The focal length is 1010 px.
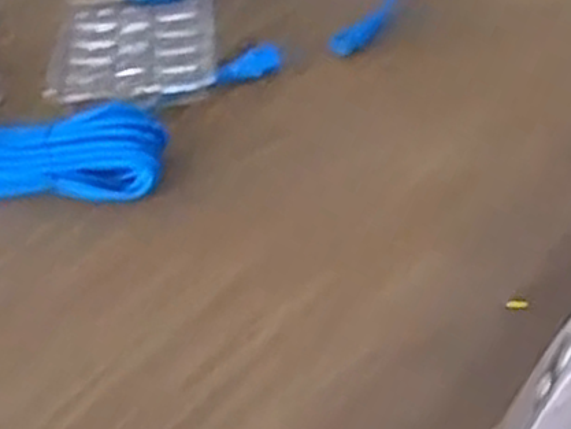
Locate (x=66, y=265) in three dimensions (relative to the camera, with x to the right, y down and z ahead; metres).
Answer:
(-0.185, 0.044, 0.876)

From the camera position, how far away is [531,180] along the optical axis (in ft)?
2.906

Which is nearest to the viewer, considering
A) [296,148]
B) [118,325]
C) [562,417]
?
[562,417]

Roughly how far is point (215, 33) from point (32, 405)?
421 millimetres

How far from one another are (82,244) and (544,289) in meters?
0.395

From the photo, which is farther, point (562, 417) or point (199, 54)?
point (199, 54)

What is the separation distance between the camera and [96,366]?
31.86 inches

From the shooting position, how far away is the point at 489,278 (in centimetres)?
83.5

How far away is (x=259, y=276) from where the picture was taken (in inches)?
34.06

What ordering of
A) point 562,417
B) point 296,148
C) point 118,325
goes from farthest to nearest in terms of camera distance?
point 296,148 → point 118,325 → point 562,417

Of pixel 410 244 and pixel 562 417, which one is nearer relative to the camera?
pixel 562 417

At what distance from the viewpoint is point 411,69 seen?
980mm

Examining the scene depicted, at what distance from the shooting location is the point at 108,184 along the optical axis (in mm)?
874

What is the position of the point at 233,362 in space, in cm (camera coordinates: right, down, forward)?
(-4.1, 11.8, 80.5)

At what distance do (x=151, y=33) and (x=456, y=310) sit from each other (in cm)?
42.5

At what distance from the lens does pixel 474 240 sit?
864mm

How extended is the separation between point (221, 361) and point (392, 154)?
0.264 metres

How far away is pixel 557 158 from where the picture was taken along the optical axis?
2.940 ft

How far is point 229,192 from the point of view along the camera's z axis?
920 mm

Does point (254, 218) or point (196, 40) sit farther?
point (196, 40)

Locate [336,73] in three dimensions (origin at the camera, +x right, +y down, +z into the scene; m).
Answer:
(0.050, -0.136, 0.984)

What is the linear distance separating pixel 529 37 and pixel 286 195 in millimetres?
295

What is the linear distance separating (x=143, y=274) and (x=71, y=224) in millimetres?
82
